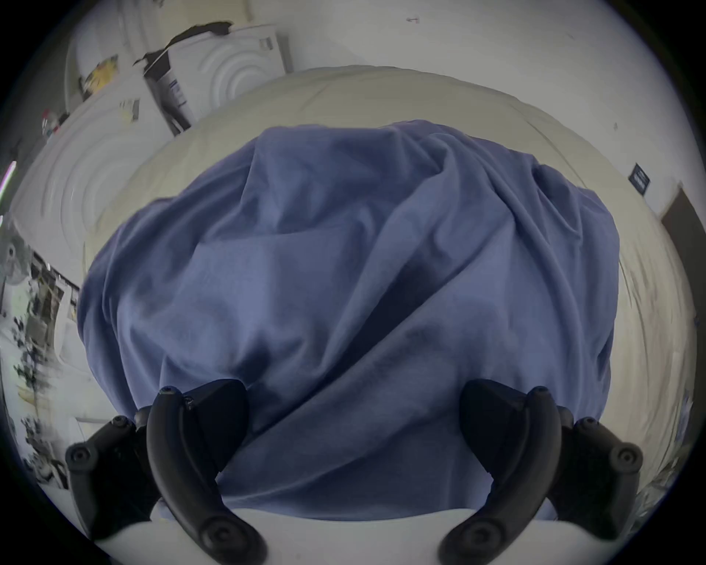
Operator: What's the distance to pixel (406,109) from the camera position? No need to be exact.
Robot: About 19 centimetres
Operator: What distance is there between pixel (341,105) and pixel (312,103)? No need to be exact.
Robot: About 4 centimetres
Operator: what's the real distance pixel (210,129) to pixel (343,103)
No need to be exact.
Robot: About 22 centimetres
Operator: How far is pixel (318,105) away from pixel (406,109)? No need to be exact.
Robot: About 11 centimetres
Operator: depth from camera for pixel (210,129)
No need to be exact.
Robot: About 22 centimetres
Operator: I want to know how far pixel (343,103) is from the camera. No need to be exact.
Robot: About 20 centimetres
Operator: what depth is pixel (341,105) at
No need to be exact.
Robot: About 20 centimetres
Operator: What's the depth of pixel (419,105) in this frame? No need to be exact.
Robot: About 19 centimetres
